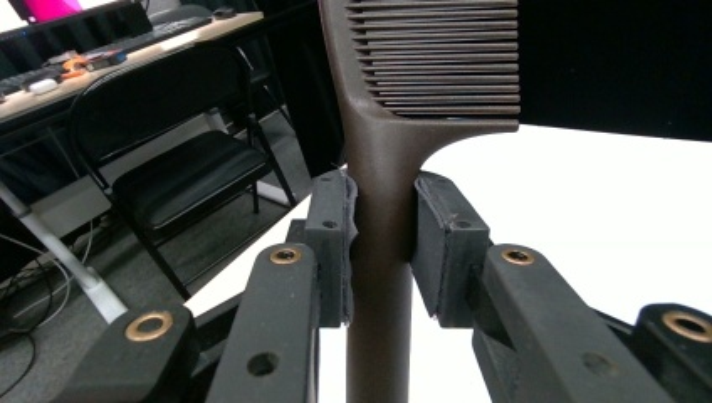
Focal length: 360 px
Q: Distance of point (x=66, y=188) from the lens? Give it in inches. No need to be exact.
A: 49 inches
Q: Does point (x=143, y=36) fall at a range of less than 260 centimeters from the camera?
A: yes
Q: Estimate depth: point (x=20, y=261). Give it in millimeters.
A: 1383 millimeters
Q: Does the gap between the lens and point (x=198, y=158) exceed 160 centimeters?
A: no
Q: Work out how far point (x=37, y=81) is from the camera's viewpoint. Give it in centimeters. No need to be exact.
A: 94 centimeters
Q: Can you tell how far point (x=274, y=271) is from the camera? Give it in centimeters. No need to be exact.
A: 7 centimeters
